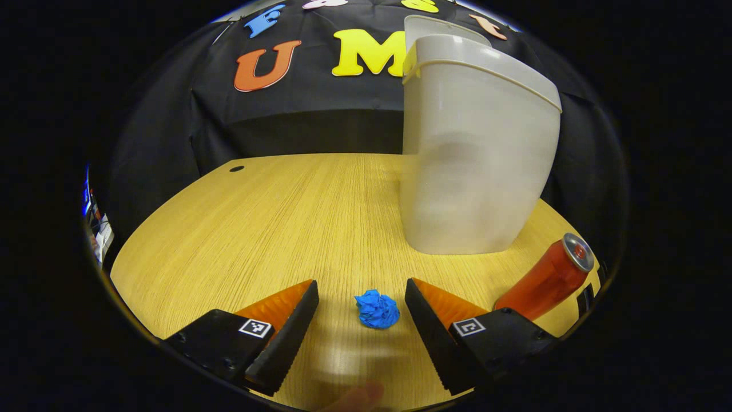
The range offset of the point at 402,86 beyond the point at 350,209 is 172 millimetres.
The estimated depth of the point at 492,134 from the camera is 125 millimetres.
In this image, the point at 380,186 is behind the point at 460,272 by roughly 208 millimetres.
Between the point at 461,314 and the point at 359,169, the nearer to the camera turns out to be the point at 461,314.
The straight-line distance between the point at 460,272 and the point at 492,134 is 179 millimetres.
The direct distance between the point at 350,209 and the point at 380,186 works out to 118 millimetres.
The 3D distance between the point at 402,86 and the point at 359,169 comes to 393 millimetres.
